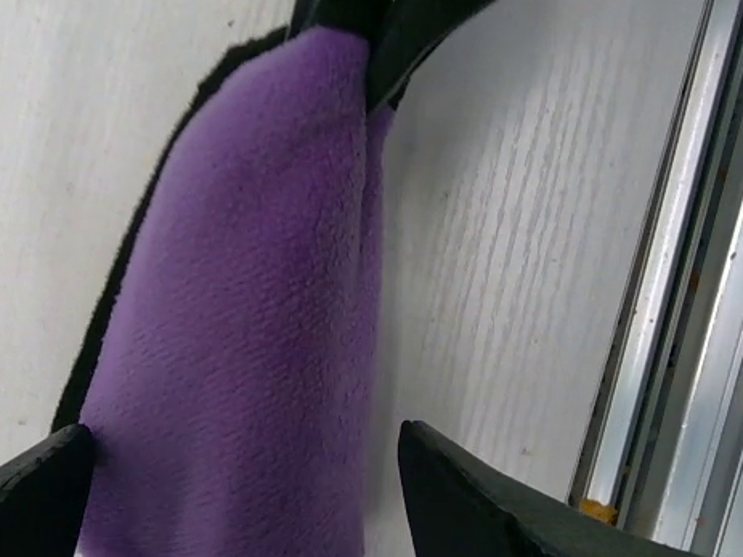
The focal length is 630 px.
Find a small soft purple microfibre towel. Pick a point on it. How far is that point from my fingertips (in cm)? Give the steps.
Where the fingertips would meet: pixel (247, 431), depth ≈ 14.8 cm
Small soft purple microfibre towel: pixel (227, 410), depth ≈ 13.1 cm
Forward = object depth - fingertip depth = 13.1 - 14.8 = -1.7 cm
Right of the fingertips ≈ -0.3 cm
Down from the fingertips ≈ -0.7 cm
Total distance = √(forward² + right² + down²) = √((-1.7)² + (-0.3)² + (-0.7)²) = 1.9 cm
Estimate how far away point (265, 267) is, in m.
0.129
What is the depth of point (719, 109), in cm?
17.7
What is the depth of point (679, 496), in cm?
18.2
